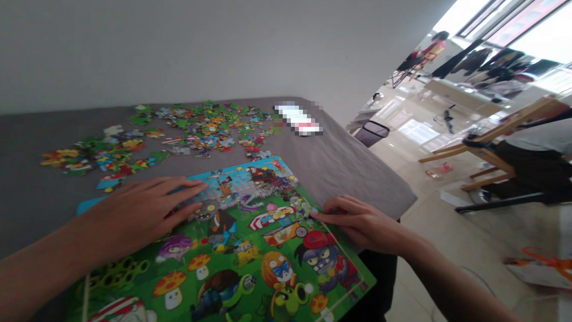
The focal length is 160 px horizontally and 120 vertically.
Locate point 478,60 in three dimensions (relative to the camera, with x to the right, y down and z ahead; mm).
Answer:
(3346, -2333, 2594)

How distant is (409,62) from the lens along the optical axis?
2.604 metres

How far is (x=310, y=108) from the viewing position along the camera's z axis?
1.594ft

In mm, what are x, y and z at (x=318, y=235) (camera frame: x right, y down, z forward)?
(51, 151, 258)

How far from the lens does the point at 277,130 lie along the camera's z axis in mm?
399

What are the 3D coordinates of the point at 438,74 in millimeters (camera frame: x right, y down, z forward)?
(3218, -2449, 3203)

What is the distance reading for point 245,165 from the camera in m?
0.313

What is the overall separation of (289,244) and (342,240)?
0.085m

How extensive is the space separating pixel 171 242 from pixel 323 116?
483 millimetres

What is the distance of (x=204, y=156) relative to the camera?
30.5 cm

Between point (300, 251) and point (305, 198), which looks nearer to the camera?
point (300, 251)

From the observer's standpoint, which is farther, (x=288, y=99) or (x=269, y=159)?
(x=288, y=99)

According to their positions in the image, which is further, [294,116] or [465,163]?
[465,163]

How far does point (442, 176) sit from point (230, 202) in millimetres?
1776

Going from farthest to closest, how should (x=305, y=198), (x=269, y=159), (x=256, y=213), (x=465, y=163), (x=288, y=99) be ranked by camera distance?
(x=465, y=163) → (x=288, y=99) → (x=269, y=159) → (x=305, y=198) → (x=256, y=213)

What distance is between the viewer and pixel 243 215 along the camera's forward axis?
0.831 feet

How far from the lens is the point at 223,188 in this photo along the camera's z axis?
27.6 centimetres

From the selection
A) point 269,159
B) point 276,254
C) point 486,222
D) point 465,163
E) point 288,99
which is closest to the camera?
point 276,254

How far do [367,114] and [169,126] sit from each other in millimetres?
1423

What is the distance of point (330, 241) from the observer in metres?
0.256

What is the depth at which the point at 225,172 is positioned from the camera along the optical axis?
11.64 inches

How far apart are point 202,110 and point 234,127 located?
0.324ft

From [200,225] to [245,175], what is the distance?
11.6 centimetres
